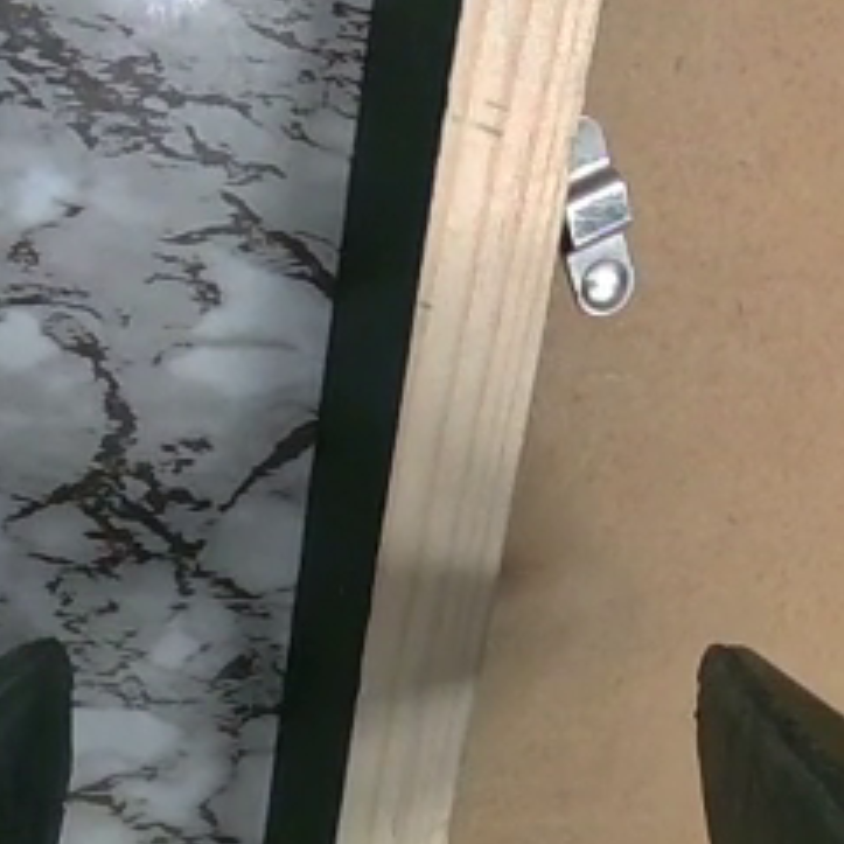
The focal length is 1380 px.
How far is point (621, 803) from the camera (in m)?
0.187
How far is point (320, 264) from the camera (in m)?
0.149
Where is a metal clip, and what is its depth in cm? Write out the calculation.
Position in the image: (597, 208)
Endpoints: (591, 120), (603, 316)
Span in the image = √((603 − 591)² + (316 − 120)²) = 196 px
Physical span ≈ 2.2 cm
Distance = focal length × physical span / span in the image = 1380 × 2.2 / 196 = 15.5 cm
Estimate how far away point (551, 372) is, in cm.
15.7
